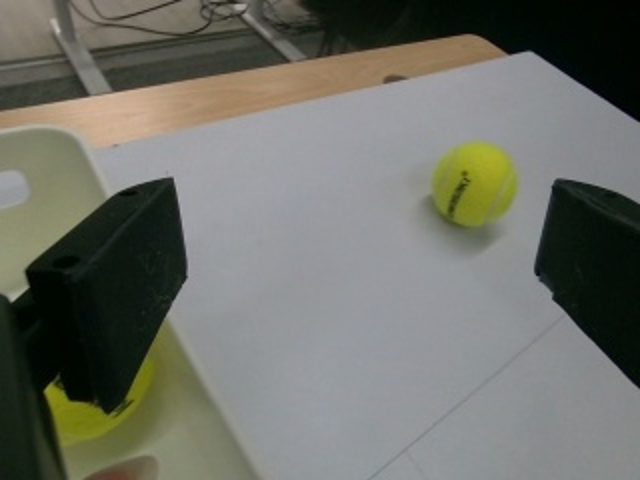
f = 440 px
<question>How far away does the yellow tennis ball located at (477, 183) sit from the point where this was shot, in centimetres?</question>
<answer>32.1 centimeters</answer>
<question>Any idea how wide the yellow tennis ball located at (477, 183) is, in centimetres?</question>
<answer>6.2 centimeters</answer>
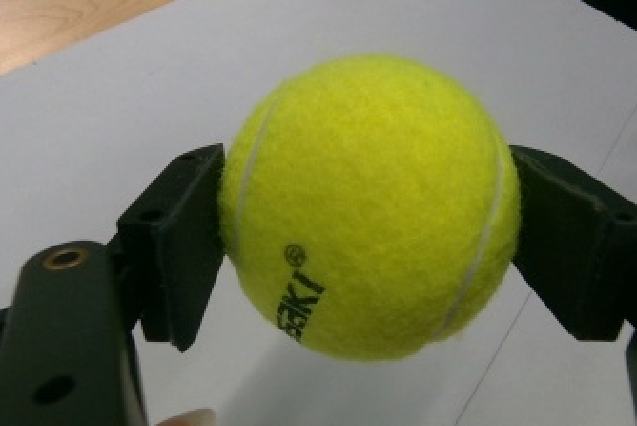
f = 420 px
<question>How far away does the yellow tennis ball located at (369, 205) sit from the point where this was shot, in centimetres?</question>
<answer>6.0 centimeters</answer>
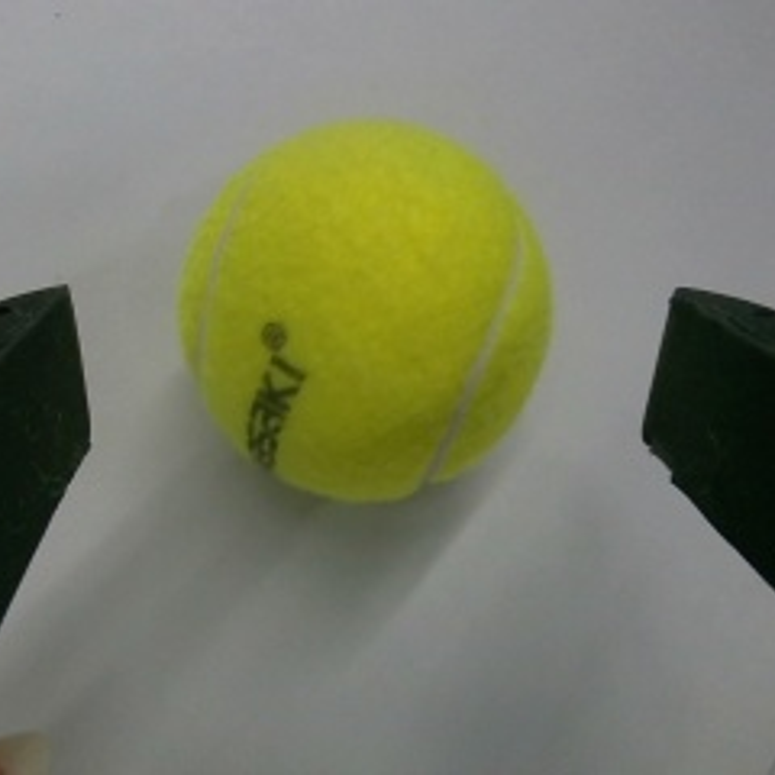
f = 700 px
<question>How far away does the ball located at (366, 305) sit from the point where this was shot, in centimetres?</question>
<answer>9.9 centimeters</answer>
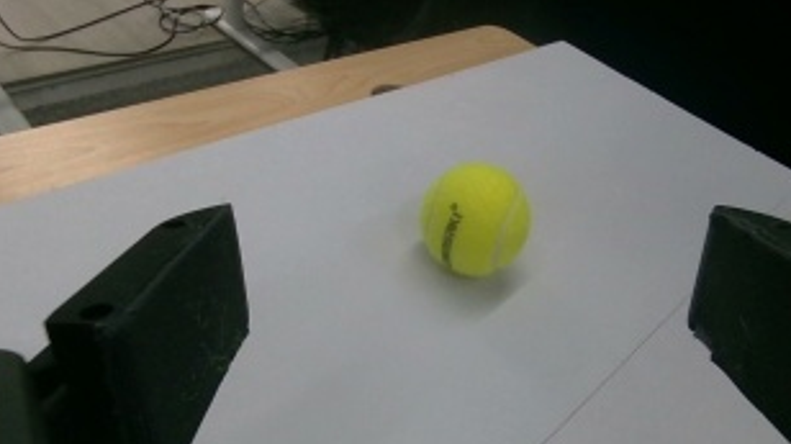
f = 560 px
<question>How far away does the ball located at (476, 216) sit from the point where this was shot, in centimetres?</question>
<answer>30.8 centimeters</answer>
